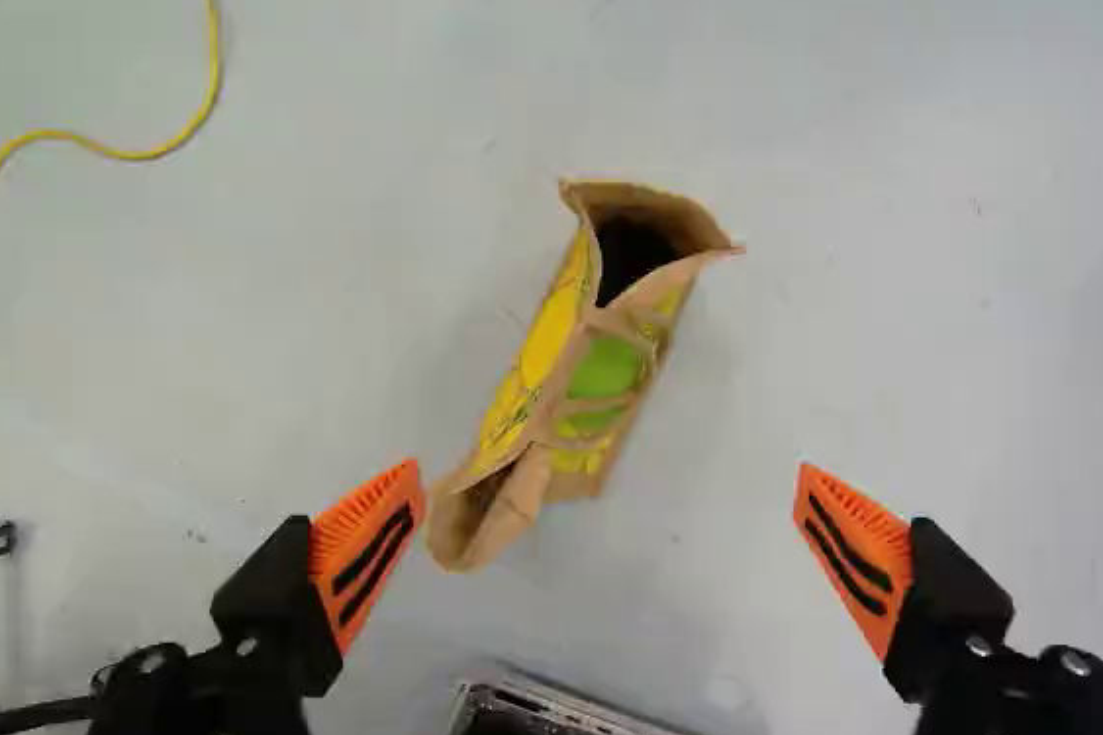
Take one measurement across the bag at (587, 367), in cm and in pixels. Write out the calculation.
Real size ≈ 40.0 cm
Opposite edges: (517, 536), (660, 193)
Size in the image = sqrt((660 - 517)^2 + (536 - 193)^2) = 372 px
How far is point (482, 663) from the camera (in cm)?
79.6
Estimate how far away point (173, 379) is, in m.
0.815
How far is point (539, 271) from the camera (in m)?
0.813
